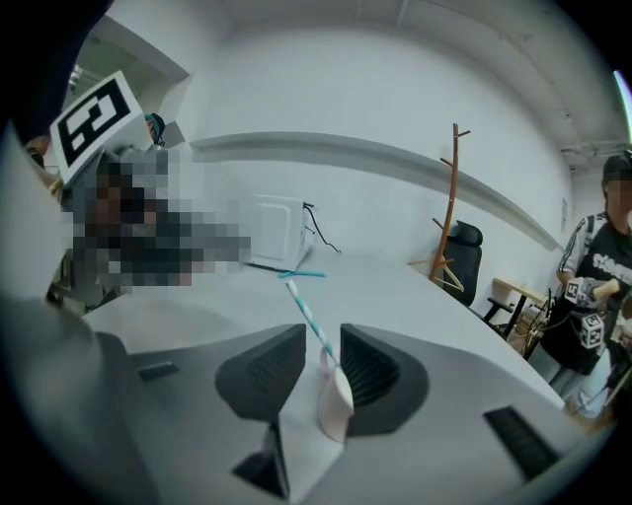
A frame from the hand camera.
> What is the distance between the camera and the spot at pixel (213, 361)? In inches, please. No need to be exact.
About 2 inches.
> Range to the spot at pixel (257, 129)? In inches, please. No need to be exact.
About 31 inches.
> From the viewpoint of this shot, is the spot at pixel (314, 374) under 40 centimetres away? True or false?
True.
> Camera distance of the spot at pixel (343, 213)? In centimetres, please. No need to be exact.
About 102 centimetres.
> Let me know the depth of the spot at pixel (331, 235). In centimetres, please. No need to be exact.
About 106 centimetres.
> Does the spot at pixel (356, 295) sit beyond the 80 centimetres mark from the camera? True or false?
False.
